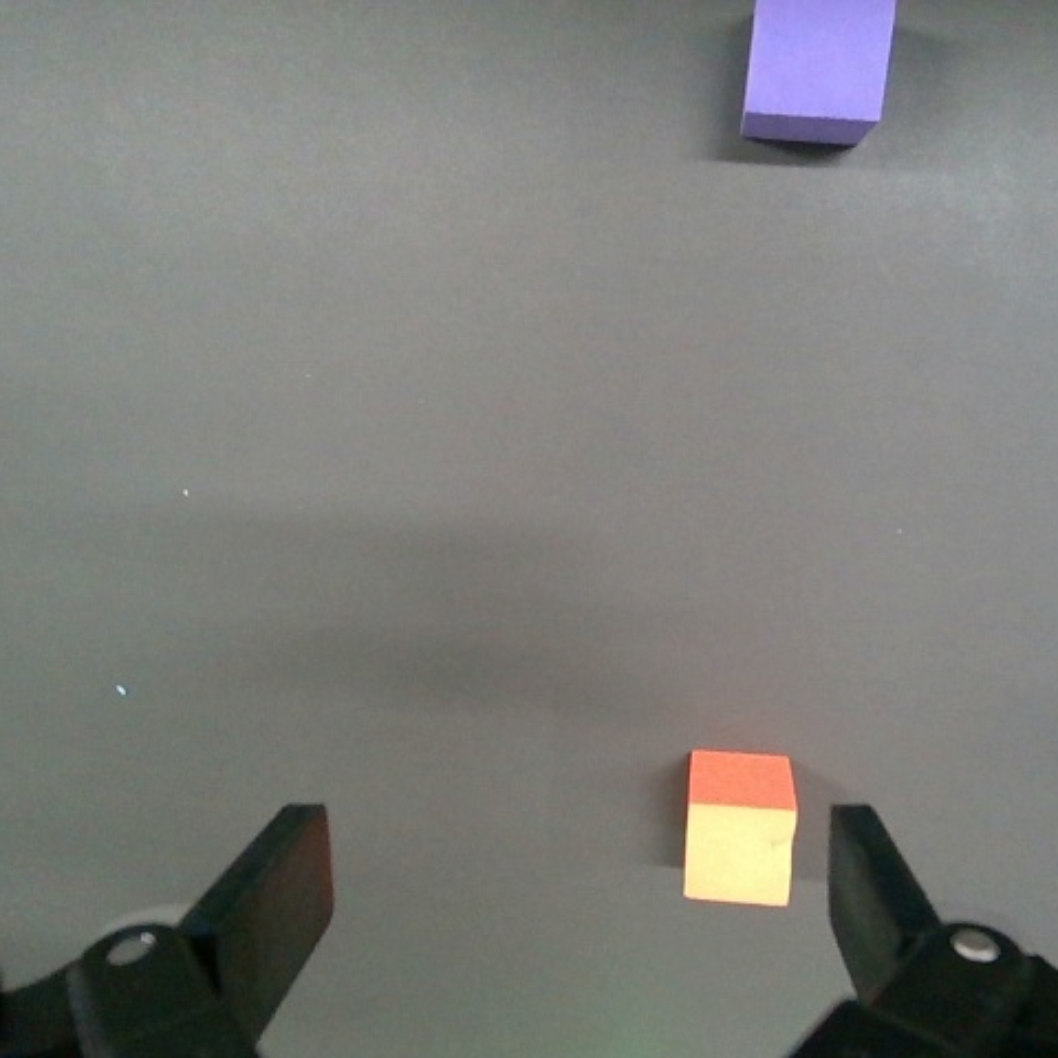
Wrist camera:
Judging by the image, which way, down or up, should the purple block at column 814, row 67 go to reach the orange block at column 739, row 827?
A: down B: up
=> A: down
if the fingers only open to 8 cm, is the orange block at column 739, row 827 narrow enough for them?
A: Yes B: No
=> A: Yes
